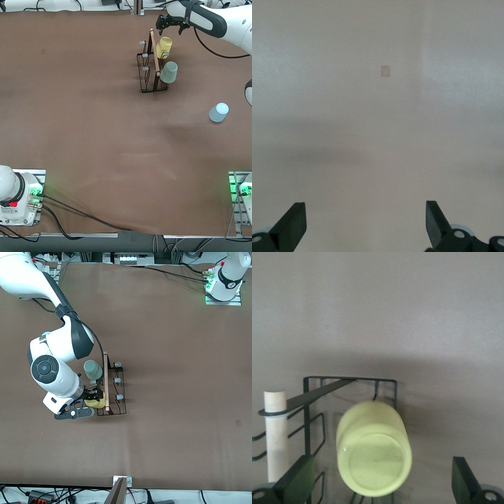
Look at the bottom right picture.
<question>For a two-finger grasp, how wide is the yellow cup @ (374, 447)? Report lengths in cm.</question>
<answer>around 6.1 centimeters</answer>
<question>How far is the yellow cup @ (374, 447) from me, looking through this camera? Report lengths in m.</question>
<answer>around 0.191 meters</answer>
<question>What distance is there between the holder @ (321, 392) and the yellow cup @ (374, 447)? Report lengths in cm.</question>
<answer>around 8.3 centimeters</answer>
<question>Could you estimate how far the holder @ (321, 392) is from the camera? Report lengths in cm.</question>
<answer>around 23.4 centimeters</answer>
